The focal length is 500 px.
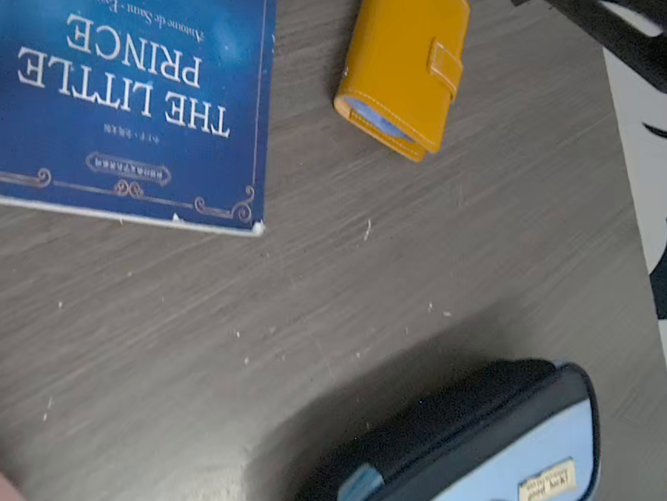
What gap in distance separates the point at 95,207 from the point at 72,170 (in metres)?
0.017

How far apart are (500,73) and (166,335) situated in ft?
1.035

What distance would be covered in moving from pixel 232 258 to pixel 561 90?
0.341 metres

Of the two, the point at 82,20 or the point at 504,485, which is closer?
the point at 82,20

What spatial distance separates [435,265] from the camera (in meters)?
0.359

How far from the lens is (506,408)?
326mm

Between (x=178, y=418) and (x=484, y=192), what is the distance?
0.884ft

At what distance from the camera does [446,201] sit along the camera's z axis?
0.368m

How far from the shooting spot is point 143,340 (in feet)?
0.731

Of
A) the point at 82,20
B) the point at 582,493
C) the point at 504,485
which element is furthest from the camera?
the point at 582,493

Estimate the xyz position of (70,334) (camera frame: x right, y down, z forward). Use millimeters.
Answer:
(-116, 35, 200)

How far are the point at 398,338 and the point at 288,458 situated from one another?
0.103 m

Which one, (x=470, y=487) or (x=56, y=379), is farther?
(x=470, y=487)

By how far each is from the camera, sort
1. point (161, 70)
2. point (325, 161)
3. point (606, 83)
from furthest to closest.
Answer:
point (606, 83)
point (325, 161)
point (161, 70)

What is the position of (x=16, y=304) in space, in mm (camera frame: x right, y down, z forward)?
(-133, 21, 185)

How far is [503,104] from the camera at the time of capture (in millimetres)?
413

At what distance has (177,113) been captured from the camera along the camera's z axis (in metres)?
0.226

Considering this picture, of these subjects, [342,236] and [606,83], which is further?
[606,83]

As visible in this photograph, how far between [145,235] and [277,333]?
0.295 ft

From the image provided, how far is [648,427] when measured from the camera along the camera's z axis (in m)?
0.549

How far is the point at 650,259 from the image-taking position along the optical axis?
62.5 centimetres

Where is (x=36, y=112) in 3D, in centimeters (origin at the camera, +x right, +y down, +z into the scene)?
(-11.9, -5.2, 17.9)

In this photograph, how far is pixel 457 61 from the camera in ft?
1.116
